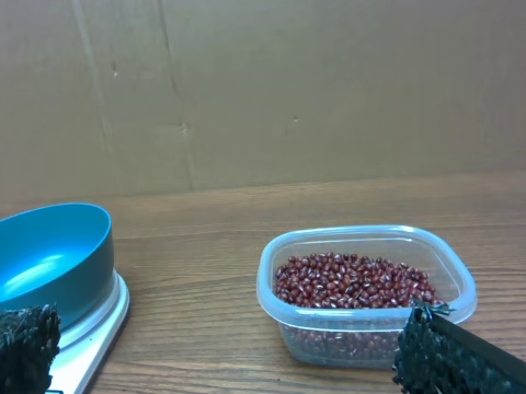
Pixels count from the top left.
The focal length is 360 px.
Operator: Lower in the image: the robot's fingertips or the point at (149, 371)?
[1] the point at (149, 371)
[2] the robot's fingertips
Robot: [1] the point at (149, 371)
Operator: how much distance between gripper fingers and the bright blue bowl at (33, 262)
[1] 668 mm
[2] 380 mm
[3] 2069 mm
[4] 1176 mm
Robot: [2] 380 mm
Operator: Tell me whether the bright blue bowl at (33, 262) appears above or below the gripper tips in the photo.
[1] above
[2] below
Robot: [1] above
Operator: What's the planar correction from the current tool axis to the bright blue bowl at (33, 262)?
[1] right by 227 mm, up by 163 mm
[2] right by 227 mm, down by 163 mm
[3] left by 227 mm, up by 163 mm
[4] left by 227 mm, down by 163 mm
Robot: [4] left by 227 mm, down by 163 mm
